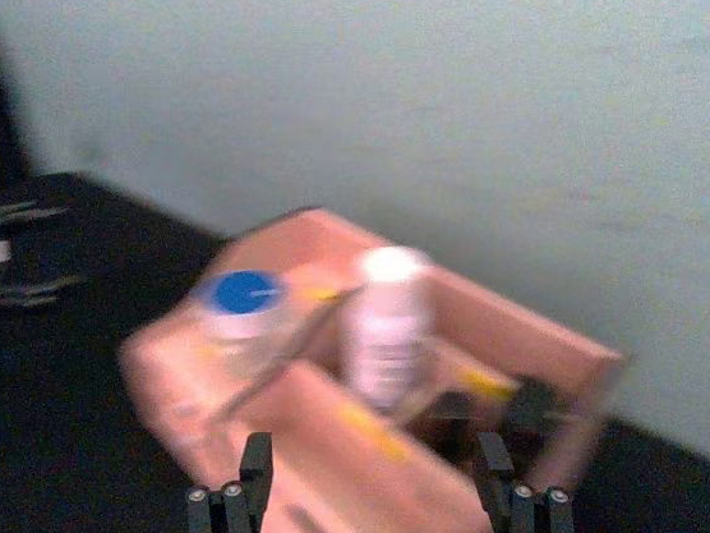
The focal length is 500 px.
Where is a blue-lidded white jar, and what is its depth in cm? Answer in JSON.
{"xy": [244, 302], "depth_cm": 32.5}
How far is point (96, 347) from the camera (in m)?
0.500
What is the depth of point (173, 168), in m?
0.679
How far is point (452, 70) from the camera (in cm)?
37.9
